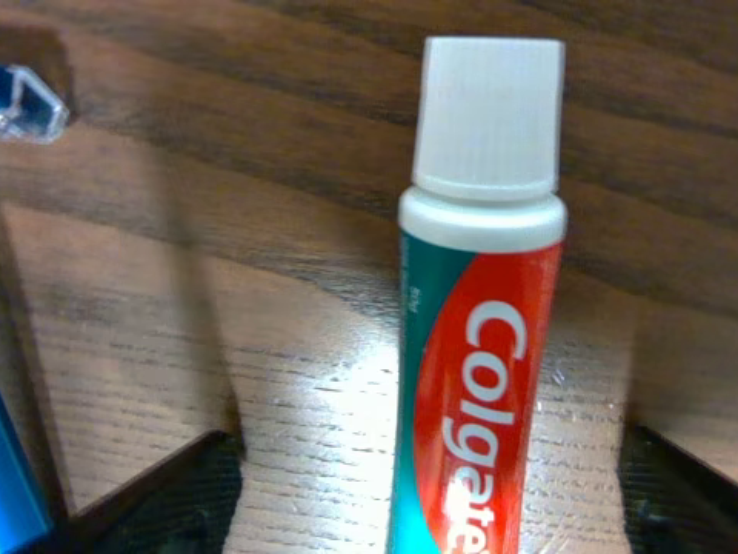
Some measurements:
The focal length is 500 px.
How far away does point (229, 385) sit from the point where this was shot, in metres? It's roughly 0.096 metres from the lens.
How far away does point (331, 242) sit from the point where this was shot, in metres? It's roughly 0.083 metres from the lens.
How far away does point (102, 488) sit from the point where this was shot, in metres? It's roughly 0.109 metres from the lens.
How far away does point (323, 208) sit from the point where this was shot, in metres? It's roughly 0.081 metres from the lens.
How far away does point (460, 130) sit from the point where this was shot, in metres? It's roughly 0.056 metres from the lens.
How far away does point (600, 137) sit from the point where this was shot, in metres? It's roughly 0.071 metres from the lens.
